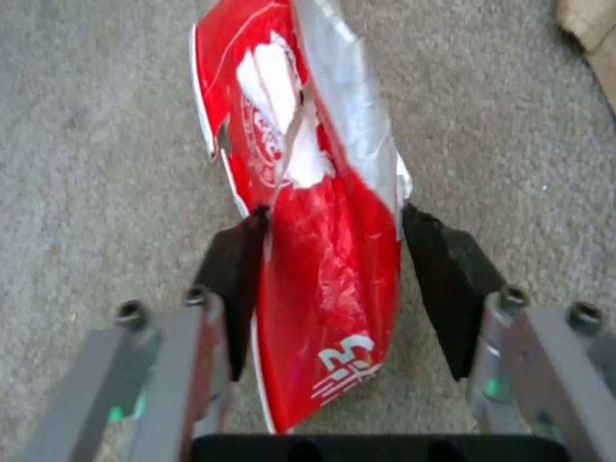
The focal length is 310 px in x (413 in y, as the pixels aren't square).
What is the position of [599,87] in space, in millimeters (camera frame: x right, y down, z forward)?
(138, -51, 148)

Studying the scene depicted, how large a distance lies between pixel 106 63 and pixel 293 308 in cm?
18.1

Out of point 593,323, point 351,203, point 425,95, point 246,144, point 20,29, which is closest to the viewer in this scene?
point 593,323

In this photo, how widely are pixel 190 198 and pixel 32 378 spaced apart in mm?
110

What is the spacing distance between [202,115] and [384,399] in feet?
0.453

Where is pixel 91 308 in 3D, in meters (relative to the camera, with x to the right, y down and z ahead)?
(-0.118, 0.031, 0.168)

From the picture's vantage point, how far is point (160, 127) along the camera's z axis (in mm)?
182

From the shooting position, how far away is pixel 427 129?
0.158m

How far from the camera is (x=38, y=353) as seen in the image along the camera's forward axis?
168mm

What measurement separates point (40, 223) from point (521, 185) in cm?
26.2

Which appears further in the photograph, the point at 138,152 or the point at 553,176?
the point at 138,152

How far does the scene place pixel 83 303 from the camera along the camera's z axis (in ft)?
0.556

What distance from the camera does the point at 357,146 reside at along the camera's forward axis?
97 millimetres

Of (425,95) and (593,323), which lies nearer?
(593,323)

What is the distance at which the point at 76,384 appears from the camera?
0.064 m

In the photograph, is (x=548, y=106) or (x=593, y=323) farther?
(x=548, y=106)

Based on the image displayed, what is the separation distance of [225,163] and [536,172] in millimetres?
150

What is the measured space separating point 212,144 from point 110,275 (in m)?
0.079

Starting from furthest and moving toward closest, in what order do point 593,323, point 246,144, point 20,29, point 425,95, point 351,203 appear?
point 20,29 → point 425,95 → point 246,144 → point 351,203 → point 593,323

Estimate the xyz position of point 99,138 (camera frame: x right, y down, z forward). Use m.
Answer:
(-0.126, -0.042, 0.188)

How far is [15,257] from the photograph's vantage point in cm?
18.1

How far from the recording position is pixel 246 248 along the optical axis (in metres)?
0.103

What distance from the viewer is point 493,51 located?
0.526 feet
